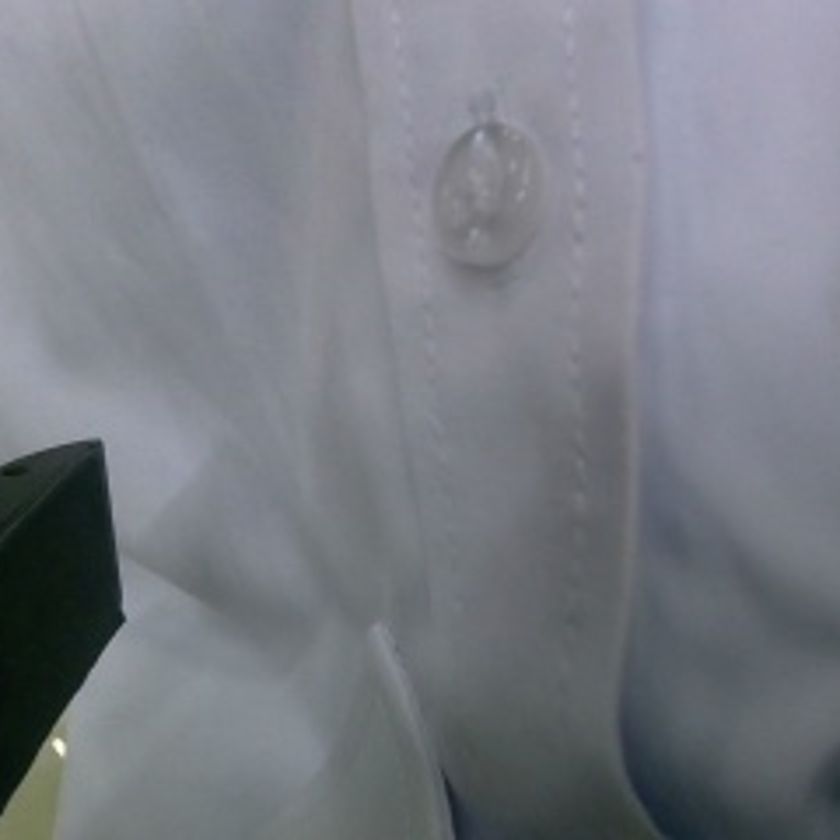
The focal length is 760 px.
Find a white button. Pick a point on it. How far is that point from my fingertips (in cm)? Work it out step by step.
Where the fingertips would meet: pixel (450, 463), depth ~ 11.2 cm
White button: pixel (488, 190), depth ~ 5.4 cm
Forward = object depth - fingertip depth = 5.4 - 11.2 = -5.8 cm
Right of the fingertips ~ -0.3 cm
Down from the fingertips ~ -2.3 cm
Total distance = sqrt(forward**2 + right**2 + down**2) = sqrt((-5.8)**2 + (-0.3)**2 + (-2.3)**2) = 6.2 cm
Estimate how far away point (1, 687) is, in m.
0.07
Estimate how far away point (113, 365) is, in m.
0.10
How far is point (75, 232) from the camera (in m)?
0.09
